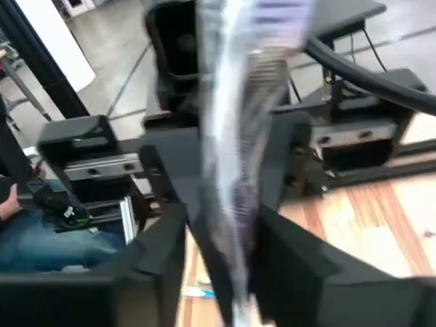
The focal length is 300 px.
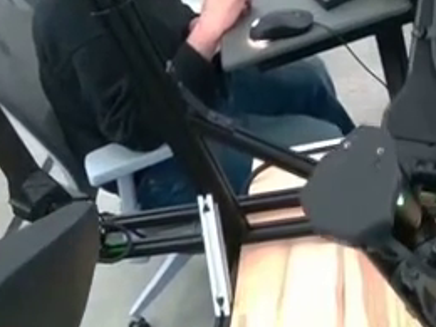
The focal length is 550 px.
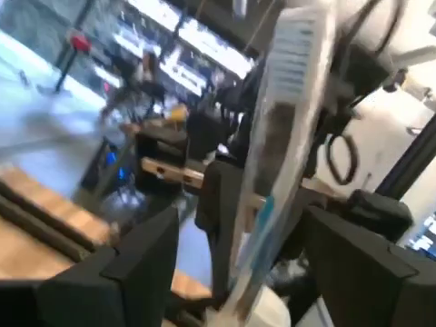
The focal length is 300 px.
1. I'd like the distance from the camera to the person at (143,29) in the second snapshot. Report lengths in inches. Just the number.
22.0
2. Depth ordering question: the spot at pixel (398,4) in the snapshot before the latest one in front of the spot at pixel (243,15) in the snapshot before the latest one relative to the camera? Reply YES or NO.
YES.
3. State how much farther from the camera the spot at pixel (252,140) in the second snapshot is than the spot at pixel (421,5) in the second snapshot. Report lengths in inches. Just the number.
9.7
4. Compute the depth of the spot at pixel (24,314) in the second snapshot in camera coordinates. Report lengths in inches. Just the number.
3.1
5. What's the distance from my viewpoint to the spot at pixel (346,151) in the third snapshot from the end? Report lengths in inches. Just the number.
6.6
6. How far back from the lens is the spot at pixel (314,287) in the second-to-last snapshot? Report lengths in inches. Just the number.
26.6
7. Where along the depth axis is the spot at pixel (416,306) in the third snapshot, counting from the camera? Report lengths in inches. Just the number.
2.1
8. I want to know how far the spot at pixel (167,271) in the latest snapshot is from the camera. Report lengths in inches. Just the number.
3.4
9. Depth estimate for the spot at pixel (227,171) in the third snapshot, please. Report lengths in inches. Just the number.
7.0
